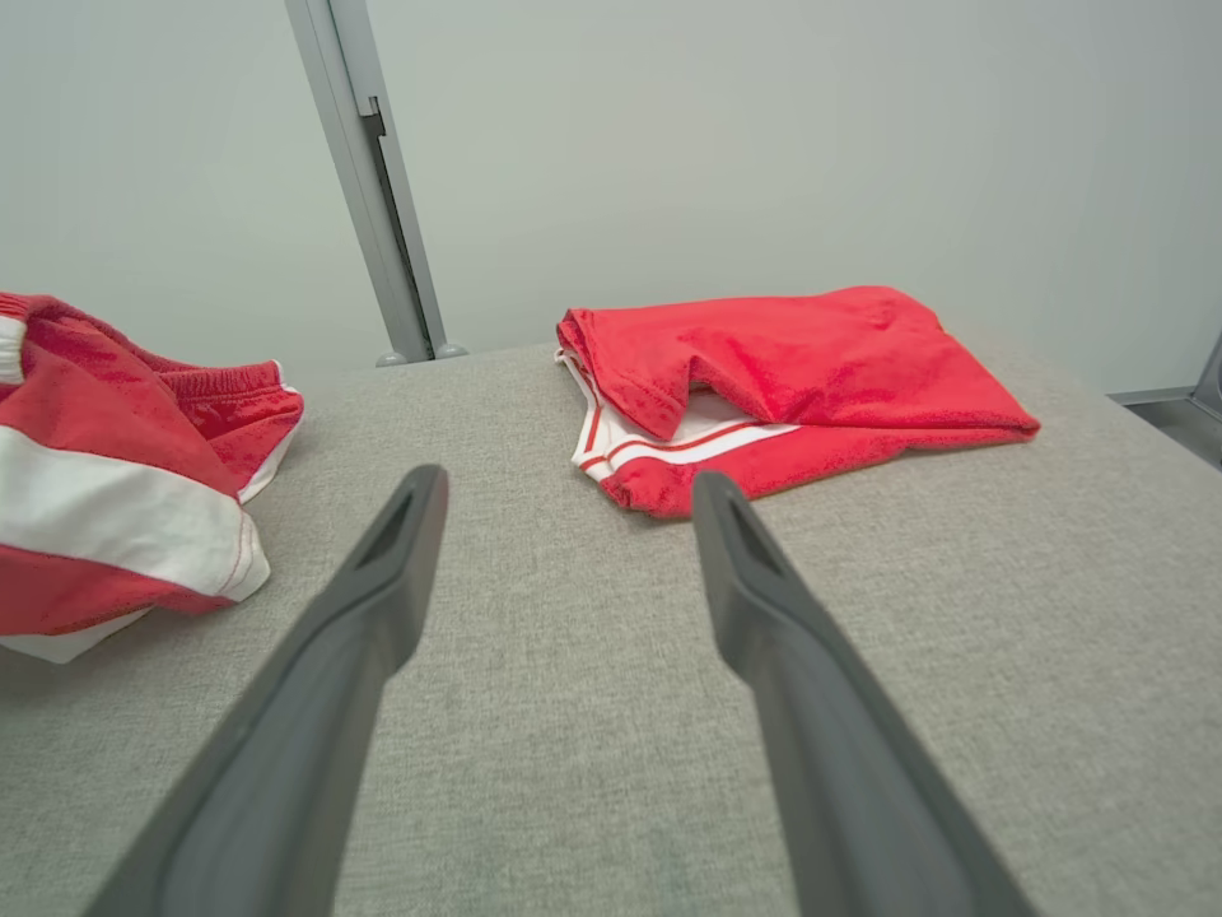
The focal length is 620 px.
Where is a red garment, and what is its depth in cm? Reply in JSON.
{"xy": [779, 390], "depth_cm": 28.4}
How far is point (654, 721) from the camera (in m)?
0.188
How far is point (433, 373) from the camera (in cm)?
41.1
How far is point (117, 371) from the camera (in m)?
0.227
